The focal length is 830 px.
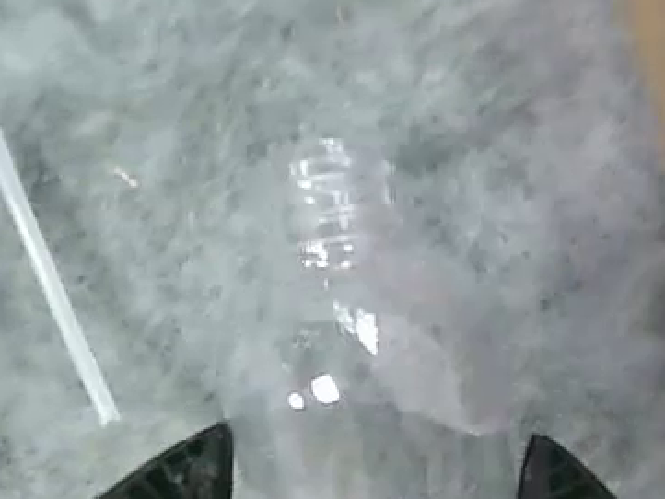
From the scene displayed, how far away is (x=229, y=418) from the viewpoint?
0.149 m

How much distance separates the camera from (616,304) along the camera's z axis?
149 mm

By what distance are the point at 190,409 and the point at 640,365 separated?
0.083 metres

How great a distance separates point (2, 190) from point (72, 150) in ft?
0.043

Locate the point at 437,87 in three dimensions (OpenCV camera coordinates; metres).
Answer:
(0.017, -0.026, 0.138)

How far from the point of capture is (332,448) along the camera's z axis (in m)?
0.152

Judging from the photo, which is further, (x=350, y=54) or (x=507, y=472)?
(x=507, y=472)

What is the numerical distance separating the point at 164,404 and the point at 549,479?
6.8 centimetres

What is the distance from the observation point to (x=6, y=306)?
0.140 m

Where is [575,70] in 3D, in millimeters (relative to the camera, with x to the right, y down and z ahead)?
(40, -29, 139)

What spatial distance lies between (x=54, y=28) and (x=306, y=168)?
44mm

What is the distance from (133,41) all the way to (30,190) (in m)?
0.029

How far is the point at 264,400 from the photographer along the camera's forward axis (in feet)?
0.488

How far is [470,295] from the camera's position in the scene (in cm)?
14.7

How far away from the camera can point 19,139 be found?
13.4cm

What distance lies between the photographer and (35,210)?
0.137 metres

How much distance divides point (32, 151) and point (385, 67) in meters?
0.058

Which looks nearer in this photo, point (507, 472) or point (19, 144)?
point (19, 144)

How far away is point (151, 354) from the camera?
0.145 metres

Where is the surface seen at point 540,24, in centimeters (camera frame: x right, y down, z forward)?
(3.3, -3.6, 13.7)
